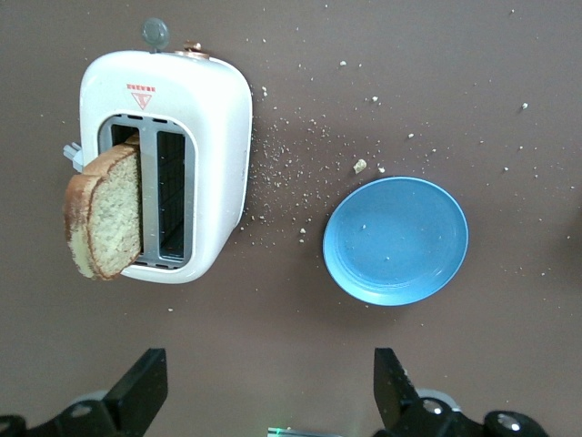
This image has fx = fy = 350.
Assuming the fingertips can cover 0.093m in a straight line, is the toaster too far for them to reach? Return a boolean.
True
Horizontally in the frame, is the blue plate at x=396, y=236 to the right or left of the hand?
Right.
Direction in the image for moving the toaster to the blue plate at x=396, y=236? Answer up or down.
Down.
